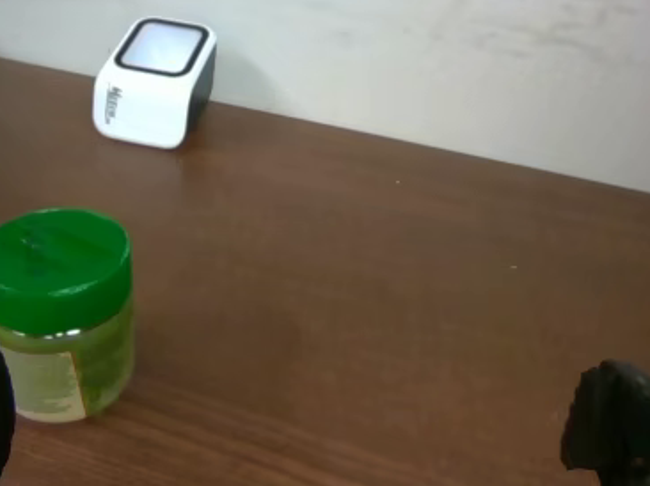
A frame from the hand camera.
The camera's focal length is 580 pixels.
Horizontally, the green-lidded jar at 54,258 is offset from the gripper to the left.
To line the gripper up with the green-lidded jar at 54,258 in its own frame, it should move 4 inches to the left and 3 inches down.
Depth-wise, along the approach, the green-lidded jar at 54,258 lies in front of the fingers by 6 inches.
